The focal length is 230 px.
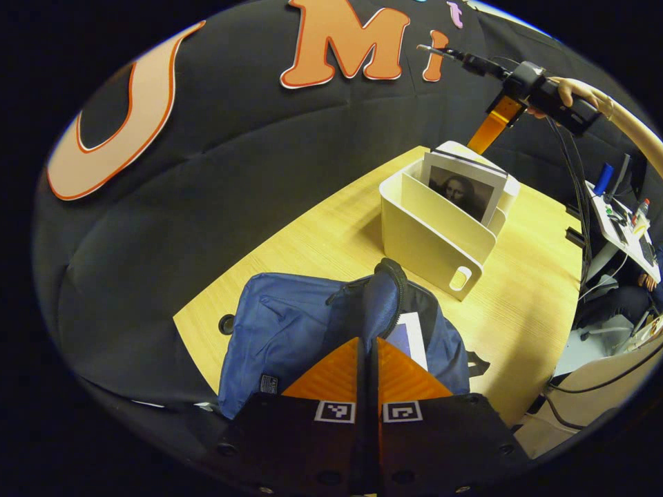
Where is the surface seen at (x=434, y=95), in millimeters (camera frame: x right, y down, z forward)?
(371, -690, 597)

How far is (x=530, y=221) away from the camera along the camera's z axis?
48.6cm

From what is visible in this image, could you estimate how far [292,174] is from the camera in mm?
488

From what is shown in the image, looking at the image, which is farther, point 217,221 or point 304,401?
point 217,221

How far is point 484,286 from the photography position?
0.40 meters

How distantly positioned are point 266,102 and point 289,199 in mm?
290

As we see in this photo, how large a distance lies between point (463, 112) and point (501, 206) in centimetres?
94.2

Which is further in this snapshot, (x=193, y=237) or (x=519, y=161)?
(x=519, y=161)

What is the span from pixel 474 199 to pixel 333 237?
35.2 centimetres

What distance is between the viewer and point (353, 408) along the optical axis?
61 millimetres

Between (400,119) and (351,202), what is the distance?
0.38 metres

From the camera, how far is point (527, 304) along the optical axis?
0.34 meters

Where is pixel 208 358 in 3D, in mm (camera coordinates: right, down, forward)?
(-294, 281, 395)

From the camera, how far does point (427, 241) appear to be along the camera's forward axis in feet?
1.16

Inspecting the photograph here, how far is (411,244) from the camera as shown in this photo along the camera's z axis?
1.316 ft

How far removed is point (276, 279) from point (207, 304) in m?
0.27

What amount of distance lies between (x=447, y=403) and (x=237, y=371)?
0.34 m

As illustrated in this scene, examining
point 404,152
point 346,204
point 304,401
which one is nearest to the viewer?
point 304,401

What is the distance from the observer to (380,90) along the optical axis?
44.4cm

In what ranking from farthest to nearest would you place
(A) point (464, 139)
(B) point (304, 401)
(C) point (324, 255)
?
(A) point (464, 139) > (C) point (324, 255) > (B) point (304, 401)

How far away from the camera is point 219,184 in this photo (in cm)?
36.7

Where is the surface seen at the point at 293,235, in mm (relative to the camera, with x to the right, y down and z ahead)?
(-102, -41, 590)

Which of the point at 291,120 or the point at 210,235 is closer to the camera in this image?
the point at 291,120
